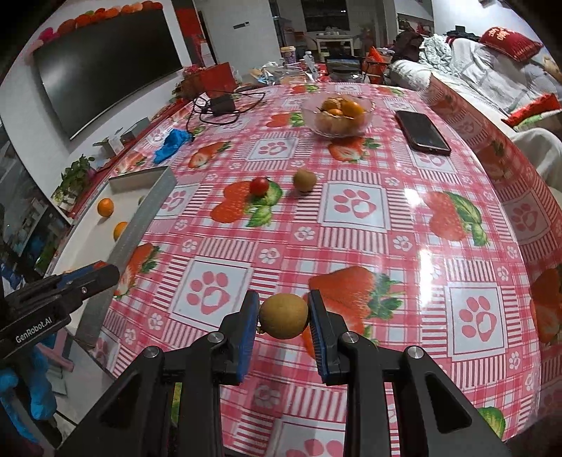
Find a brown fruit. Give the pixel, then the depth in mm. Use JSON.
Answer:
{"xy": [305, 180], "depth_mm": 230}

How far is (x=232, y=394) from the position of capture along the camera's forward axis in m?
0.131

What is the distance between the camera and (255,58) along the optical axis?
3190 millimetres

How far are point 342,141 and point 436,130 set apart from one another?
19.2 cm

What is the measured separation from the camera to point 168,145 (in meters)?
0.422

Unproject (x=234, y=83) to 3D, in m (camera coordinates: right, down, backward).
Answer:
(-0.680, -2.176, -2.378)

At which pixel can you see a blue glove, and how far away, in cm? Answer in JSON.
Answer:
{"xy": [173, 144], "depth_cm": 41.1}

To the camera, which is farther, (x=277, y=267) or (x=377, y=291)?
(x=277, y=267)

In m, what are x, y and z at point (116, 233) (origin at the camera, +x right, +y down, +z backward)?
(-0.221, -0.010, -0.226)

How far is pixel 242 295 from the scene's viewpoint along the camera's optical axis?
0.182 m

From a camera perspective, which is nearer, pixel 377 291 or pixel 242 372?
pixel 242 372

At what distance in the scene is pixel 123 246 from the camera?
222 mm

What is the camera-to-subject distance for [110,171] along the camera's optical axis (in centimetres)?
125.4

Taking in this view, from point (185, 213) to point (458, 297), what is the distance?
32.0 centimetres

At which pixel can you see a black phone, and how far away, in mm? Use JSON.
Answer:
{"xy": [423, 133], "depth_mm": 282}

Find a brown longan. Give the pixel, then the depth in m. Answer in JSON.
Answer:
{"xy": [283, 315], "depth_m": 0.100}

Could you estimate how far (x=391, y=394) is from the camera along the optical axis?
0.116 m

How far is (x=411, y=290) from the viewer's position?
0.512 ft

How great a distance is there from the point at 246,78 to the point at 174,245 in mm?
4290

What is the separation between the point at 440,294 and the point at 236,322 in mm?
167

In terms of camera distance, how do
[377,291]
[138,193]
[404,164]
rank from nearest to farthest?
[377,291]
[404,164]
[138,193]
